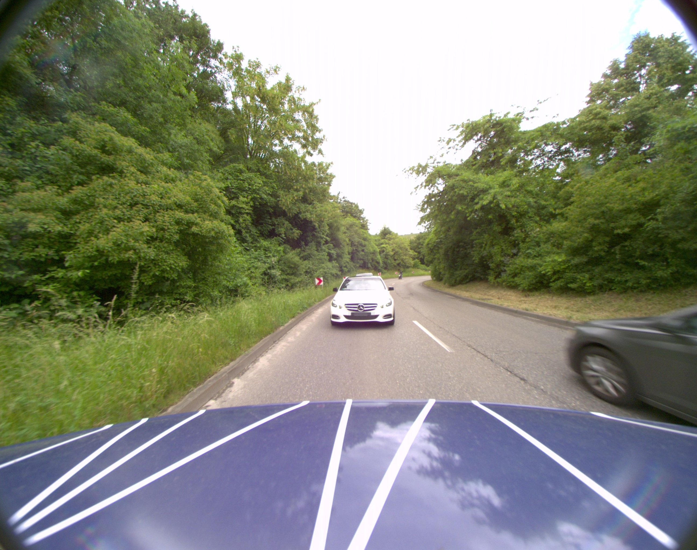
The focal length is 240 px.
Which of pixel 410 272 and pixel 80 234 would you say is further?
pixel 410 272

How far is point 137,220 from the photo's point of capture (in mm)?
4628

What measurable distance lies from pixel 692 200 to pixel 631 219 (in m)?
1.10

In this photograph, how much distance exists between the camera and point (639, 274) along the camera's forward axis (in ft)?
23.2

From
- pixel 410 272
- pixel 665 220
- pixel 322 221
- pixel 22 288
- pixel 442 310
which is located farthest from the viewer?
pixel 410 272

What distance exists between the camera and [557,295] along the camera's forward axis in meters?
9.42

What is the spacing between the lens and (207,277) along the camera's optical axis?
7.30 meters

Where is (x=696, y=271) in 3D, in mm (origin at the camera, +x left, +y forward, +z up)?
(-8991, 6357, 172)

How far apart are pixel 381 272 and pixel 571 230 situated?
1481 inches

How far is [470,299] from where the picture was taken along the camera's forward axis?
41.3 feet

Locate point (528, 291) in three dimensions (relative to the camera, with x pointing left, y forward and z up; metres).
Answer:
(-7.71, 10.55, -0.59)

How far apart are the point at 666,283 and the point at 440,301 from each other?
25.7 feet

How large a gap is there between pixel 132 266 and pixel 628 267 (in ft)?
43.6

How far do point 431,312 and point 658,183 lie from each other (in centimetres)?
728

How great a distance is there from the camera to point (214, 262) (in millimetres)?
7489

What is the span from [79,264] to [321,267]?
13.8 metres

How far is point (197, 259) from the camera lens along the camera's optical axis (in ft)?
22.2

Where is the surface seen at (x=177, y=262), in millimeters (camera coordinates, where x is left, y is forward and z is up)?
(3854, 5475, 337)

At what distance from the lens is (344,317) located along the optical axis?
6.87 metres

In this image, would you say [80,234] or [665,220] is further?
[665,220]

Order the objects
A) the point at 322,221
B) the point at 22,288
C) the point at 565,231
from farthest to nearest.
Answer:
the point at 322,221
the point at 565,231
the point at 22,288

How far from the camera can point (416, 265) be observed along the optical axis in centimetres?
7034

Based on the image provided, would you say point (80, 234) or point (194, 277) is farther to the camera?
point (194, 277)
